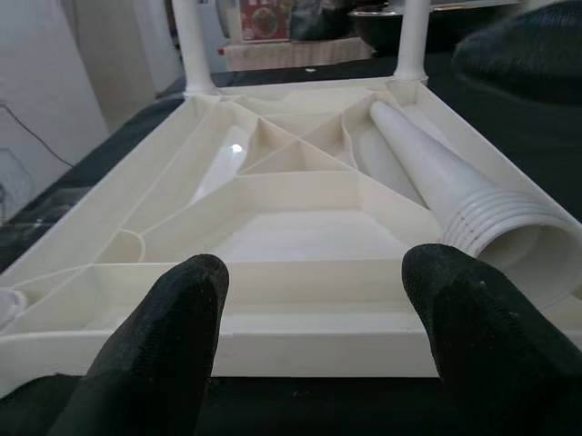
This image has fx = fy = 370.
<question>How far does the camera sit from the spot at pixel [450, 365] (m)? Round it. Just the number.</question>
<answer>0.08</answer>
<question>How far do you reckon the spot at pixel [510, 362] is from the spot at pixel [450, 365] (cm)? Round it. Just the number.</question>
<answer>2</answer>
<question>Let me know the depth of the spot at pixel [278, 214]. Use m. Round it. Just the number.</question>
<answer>0.31</answer>
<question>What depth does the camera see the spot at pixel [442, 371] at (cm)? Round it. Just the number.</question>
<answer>8</answer>
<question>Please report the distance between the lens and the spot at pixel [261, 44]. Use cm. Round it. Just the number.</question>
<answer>117</answer>
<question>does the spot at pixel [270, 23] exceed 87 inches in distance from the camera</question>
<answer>no</answer>
